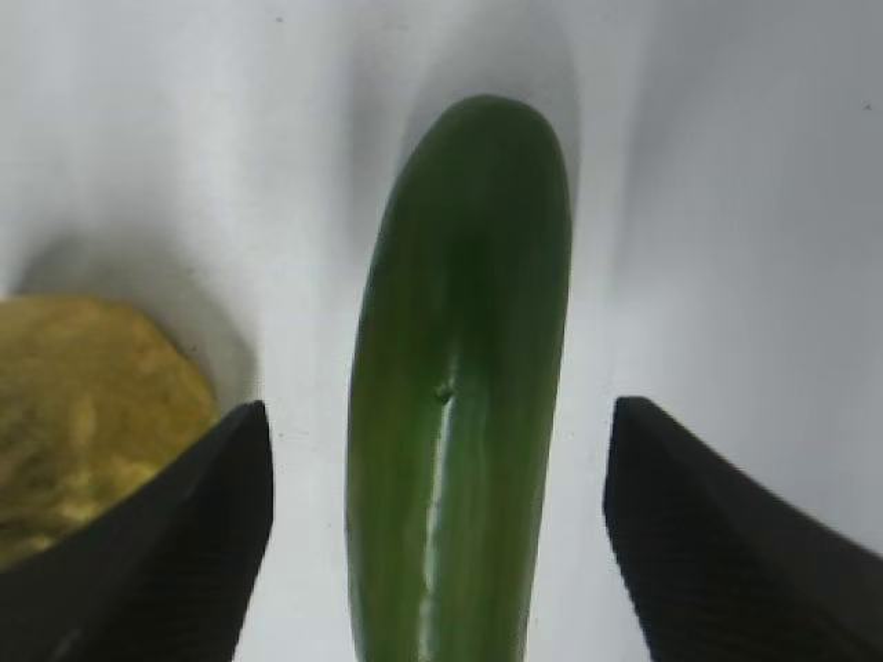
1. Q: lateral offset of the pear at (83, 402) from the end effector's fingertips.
7 centimeters to the left
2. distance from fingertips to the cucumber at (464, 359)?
2 centimeters
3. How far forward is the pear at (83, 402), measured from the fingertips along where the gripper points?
2 centimeters
